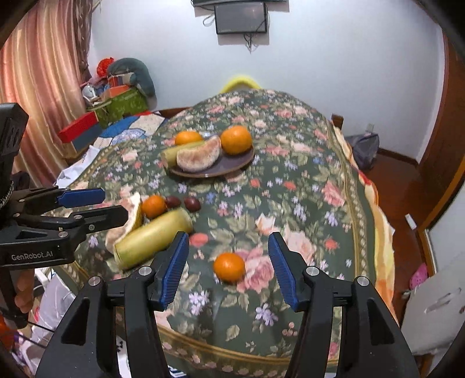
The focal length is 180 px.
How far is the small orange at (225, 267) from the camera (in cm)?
19.1
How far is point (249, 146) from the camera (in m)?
0.36
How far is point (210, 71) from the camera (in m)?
1.31
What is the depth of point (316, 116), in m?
0.56
